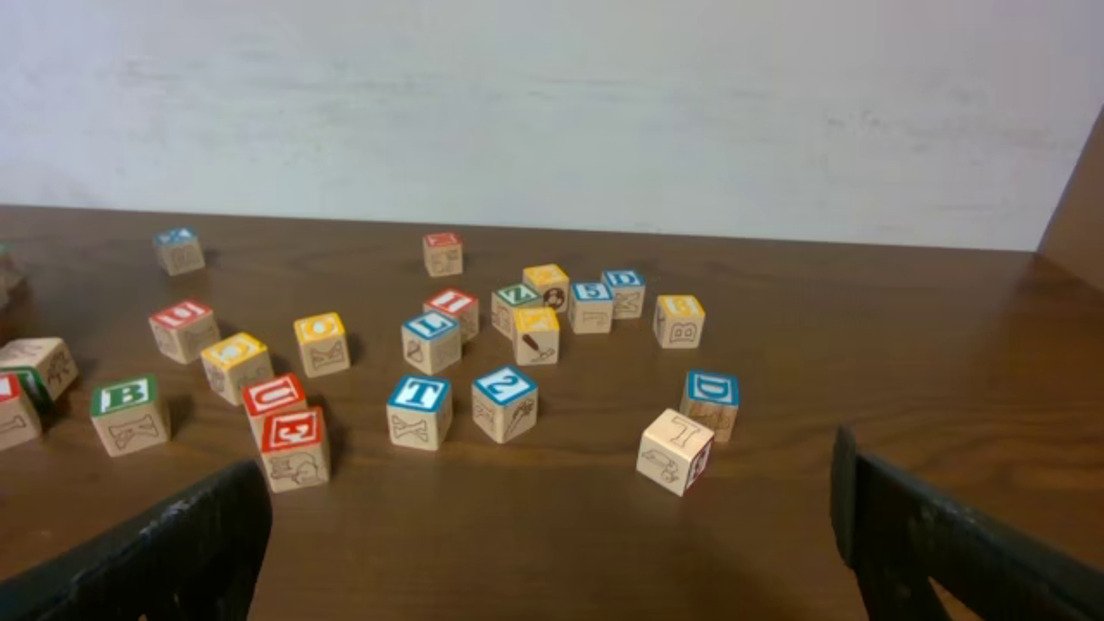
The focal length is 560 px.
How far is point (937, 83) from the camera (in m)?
0.556
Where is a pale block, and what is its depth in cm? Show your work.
Location: (677, 440)
Edges: (657, 482), (690, 419)
Size in pixels = sqrt((690 - 657)^2 + (482 - 419)^2) = 71 px
True size: about 4.0 cm
Distance = focal length * true size / size in pixels = 560 * 4.0 / 71 = 31.5 cm
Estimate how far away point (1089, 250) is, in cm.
58.9
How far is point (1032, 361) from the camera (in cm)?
44.8
